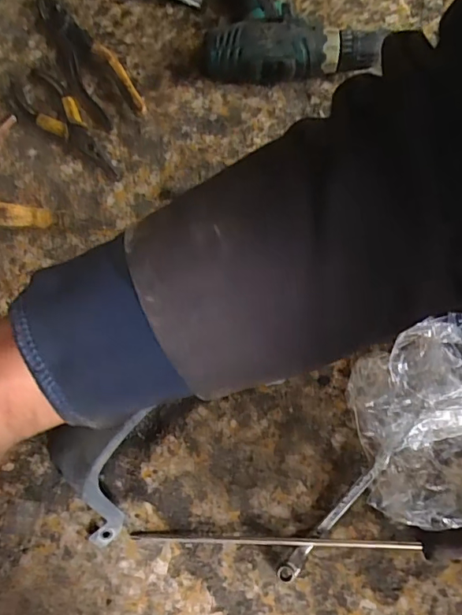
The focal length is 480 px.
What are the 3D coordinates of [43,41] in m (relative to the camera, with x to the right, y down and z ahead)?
(-0.218, -0.310, 0.556)

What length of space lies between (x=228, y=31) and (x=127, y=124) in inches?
5.76

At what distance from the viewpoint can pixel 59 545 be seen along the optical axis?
42.2cm

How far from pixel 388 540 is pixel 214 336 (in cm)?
33.8

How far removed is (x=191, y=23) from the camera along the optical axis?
22.35 inches

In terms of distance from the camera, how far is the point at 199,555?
0.420 m

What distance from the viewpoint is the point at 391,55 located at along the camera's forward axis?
198 mm

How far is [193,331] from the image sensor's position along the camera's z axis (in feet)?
0.591

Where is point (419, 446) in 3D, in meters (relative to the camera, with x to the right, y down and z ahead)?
(0.168, 0.124, 0.431)

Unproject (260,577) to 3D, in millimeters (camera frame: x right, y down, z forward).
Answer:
(25, 232, 415)

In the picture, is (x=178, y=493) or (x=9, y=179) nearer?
(x=178, y=493)

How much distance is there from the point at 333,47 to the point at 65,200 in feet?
1.074

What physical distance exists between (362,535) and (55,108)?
1.752 ft

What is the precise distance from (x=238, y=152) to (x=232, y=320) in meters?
0.388

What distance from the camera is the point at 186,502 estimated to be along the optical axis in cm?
43.2

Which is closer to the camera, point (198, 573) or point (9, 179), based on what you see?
point (198, 573)

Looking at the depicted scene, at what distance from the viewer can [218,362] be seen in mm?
190

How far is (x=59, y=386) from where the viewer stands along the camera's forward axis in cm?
17.6

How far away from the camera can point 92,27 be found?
56.9 centimetres

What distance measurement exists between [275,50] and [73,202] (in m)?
0.267

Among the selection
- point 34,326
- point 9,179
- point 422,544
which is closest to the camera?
point 34,326

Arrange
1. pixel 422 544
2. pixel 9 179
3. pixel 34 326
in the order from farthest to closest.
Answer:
pixel 9 179
pixel 422 544
pixel 34 326

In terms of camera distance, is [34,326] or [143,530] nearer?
[34,326]
